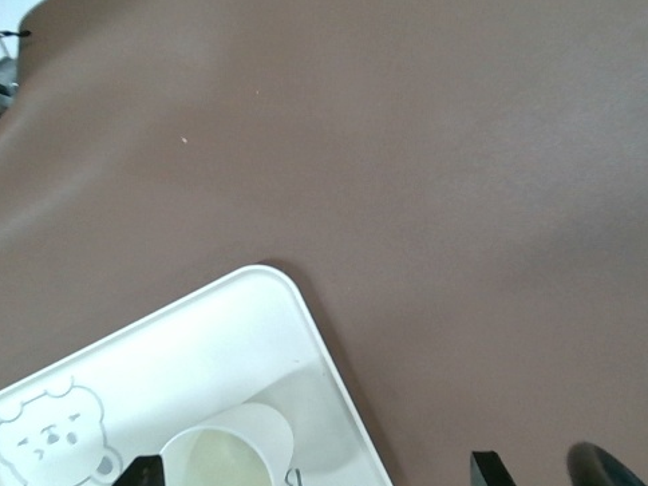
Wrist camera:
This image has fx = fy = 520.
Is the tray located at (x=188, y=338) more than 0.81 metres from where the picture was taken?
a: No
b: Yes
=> a
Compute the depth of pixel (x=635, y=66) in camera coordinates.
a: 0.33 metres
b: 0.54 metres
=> a
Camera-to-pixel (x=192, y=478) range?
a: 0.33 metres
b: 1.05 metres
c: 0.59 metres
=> a
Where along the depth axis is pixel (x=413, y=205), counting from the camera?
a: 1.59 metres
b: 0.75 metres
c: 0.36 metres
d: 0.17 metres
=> c
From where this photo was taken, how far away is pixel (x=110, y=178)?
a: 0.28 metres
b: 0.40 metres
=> b
